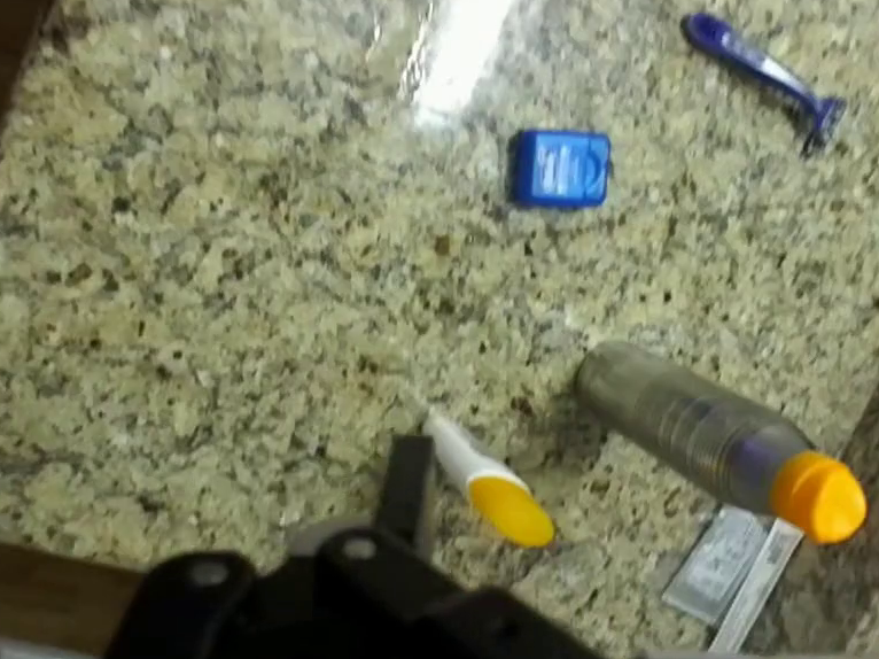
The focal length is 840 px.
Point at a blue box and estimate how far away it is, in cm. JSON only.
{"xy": [560, 168], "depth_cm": 45.1}
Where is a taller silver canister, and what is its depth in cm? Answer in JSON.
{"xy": [720, 446], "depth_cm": 39.0}
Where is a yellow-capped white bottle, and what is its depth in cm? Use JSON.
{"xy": [483, 477], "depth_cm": 40.1}
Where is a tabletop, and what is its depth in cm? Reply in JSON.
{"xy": [181, 358], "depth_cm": 42.1}
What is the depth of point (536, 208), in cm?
46.8
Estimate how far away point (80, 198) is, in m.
0.387
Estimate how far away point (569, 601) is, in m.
0.553
